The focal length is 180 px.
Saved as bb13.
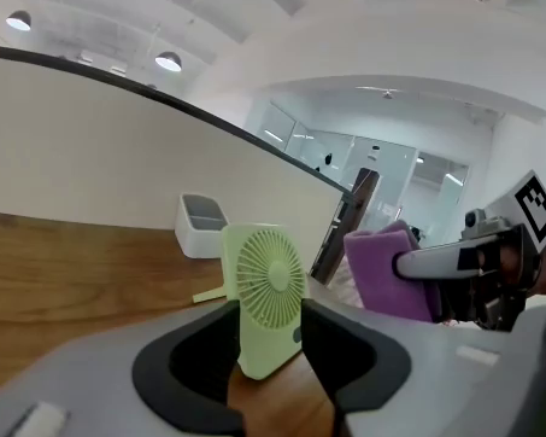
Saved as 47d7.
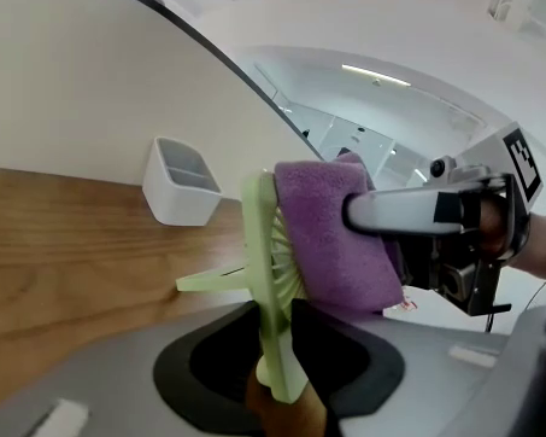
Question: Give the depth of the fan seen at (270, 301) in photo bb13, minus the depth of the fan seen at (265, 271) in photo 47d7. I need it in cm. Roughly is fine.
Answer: 10

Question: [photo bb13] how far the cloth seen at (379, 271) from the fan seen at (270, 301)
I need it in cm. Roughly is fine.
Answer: 12

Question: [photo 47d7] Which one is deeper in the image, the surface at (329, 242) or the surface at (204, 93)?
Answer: surface at (204, 93)

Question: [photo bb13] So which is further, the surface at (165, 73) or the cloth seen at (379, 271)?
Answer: surface at (165, 73)

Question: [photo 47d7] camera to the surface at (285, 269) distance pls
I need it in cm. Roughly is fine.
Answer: 11

